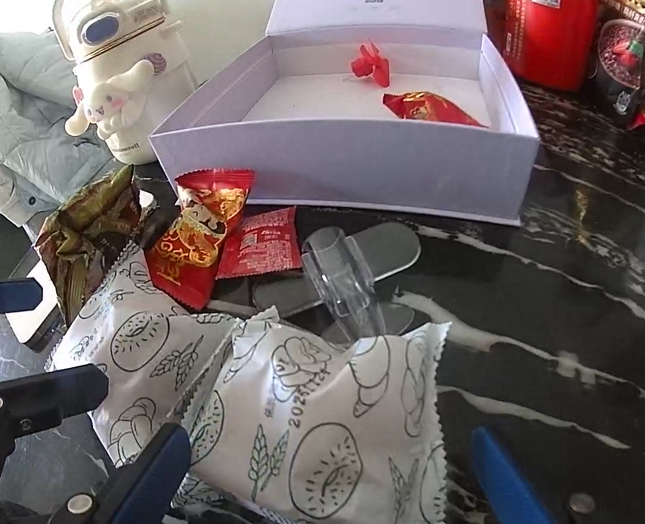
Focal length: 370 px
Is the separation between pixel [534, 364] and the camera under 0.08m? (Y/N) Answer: N
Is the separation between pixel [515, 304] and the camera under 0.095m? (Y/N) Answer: N
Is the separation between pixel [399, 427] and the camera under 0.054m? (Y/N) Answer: N
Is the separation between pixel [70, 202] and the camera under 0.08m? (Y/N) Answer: N
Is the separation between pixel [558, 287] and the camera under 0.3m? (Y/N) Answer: Y
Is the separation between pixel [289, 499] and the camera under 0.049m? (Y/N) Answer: N
